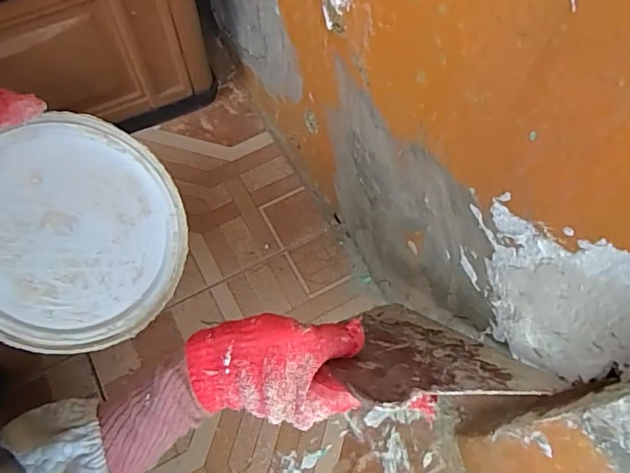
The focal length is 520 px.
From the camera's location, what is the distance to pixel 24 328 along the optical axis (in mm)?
354

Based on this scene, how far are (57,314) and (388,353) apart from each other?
24.2 centimetres

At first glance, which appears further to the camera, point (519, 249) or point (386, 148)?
point (386, 148)

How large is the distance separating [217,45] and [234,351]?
522mm

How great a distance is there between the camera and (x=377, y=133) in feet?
1.311

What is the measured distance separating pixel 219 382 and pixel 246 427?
198 mm

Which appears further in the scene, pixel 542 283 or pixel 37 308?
pixel 37 308

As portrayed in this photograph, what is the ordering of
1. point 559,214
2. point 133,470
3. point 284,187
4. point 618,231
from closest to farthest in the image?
point 618,231 → point 559,214 → point 133,470 → point 284,187

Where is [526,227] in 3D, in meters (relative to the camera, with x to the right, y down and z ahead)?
(0.113, -0.005, 0.286)

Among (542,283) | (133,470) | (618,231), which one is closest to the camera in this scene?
(618,231)

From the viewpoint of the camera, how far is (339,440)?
507 mm

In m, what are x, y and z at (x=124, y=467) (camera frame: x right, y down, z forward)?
(-0.125, 0.152, 0.332)

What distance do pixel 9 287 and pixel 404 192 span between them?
11.75 inches

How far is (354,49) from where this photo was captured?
0.366 meters

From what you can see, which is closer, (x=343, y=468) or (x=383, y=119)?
(x=383, y=119)

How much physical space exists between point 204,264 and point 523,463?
1.199 ft

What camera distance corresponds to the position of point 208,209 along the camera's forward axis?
1.992ft

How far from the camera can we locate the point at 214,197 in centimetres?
61.5

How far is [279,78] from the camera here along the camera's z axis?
1.869 ft

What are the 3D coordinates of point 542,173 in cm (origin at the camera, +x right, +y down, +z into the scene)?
(11.2, -3.1, 26.2)

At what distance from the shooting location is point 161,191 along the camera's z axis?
1.408 ft

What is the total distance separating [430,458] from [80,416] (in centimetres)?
32.5

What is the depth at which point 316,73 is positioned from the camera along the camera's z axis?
0.459 metres
